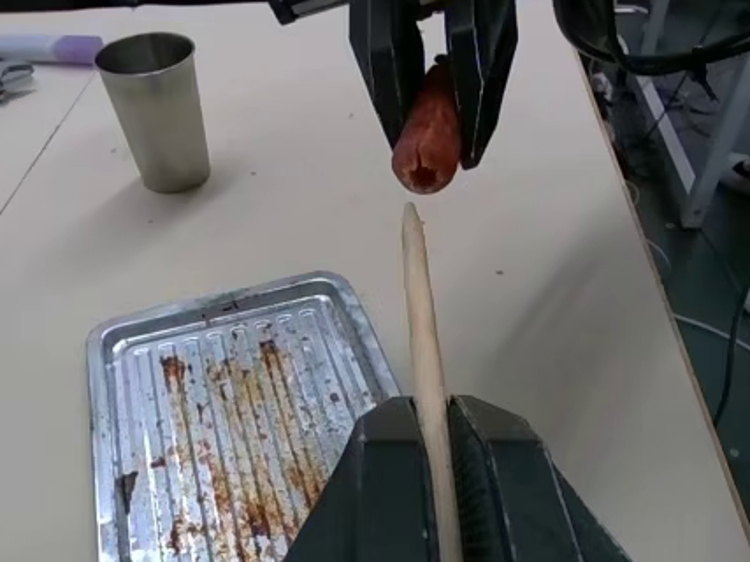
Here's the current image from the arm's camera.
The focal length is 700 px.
In this image, the depth of the steel cup is roughly 40.7 cm.
The steel cup has a width of 4.9 cm.
The length of the steel cup is about 9.4 cm.
